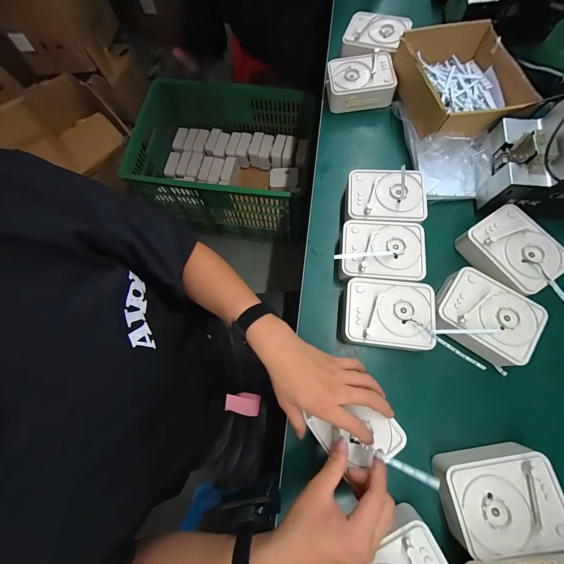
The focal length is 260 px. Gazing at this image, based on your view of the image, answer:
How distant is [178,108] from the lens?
1.128 metres

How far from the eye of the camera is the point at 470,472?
31.7cm

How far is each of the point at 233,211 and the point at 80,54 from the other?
3.484 feet

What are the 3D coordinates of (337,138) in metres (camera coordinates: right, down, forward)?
(0.114, -0.295, 0.536)

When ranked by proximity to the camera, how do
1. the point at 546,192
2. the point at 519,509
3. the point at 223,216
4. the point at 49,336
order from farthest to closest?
the point at 223,216, the point at 546,192, the point at 519,509, the point at 49,336

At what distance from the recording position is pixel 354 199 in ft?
1.443

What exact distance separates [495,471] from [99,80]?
1.933 metres

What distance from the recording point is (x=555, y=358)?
20.04 inches

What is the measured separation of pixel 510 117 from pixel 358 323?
40.9cm

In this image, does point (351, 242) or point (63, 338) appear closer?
point (63, 338)

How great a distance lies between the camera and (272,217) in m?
1.042

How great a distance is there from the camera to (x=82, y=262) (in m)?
0.205

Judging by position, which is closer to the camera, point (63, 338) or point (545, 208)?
point (63, 338)

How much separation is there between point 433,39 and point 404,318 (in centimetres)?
53.5

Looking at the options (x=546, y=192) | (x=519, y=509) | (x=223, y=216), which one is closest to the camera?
(x=519, y=509)

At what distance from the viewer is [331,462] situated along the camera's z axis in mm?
301

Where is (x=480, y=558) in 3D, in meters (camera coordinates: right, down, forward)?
(0.223, 0.310, 0.293)

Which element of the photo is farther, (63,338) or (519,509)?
(519,509)

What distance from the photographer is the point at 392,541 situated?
305 millimetres

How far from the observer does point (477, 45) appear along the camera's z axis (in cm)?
50.5

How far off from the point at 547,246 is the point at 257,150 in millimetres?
1064

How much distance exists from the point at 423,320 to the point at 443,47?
0.538 meters

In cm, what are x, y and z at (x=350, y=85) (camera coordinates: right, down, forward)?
(13.7, -39.4, 52.2)
